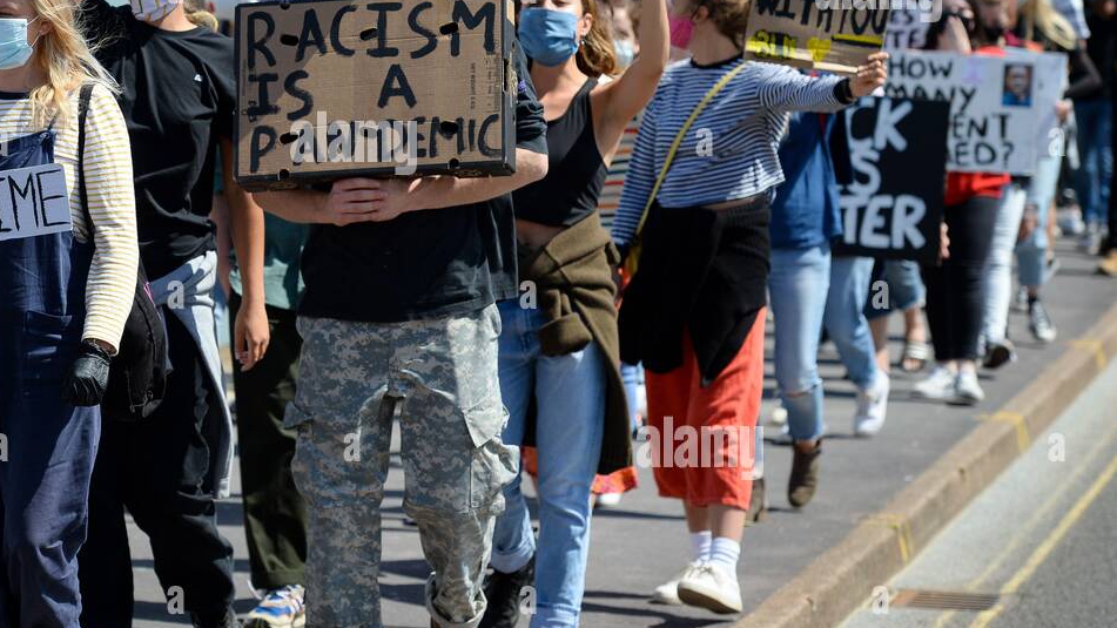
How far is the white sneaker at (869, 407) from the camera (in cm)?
1025.0
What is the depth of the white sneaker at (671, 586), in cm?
696.5
